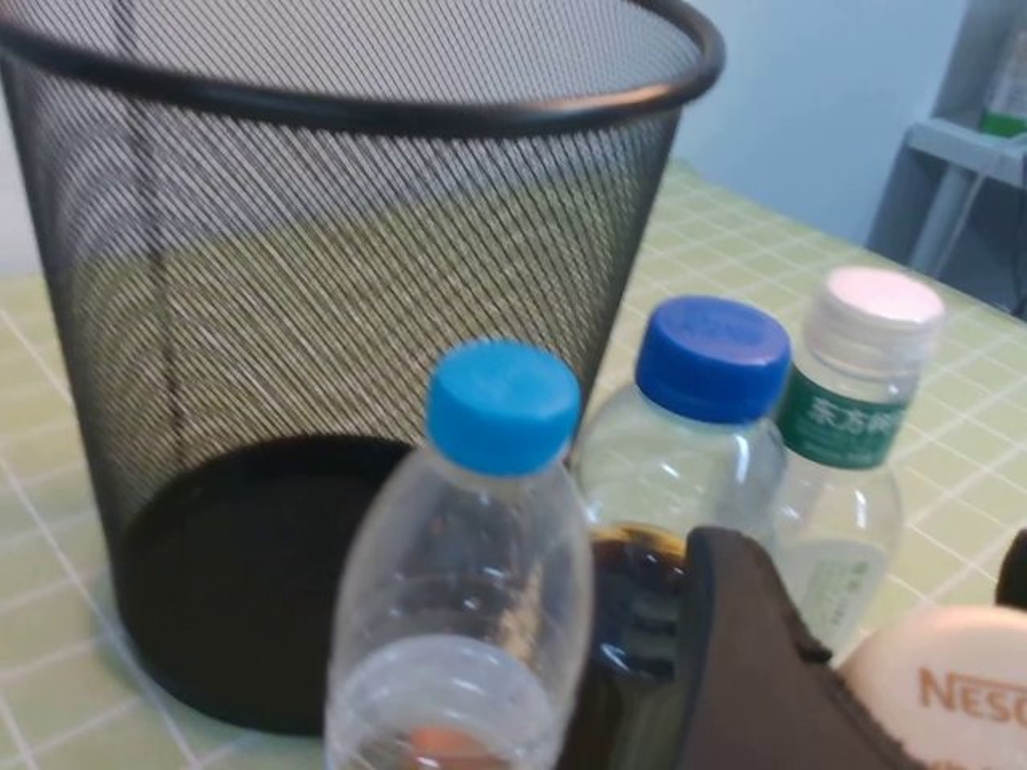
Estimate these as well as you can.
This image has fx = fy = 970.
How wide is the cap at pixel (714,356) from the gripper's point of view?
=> 1.5 inches, roughly.
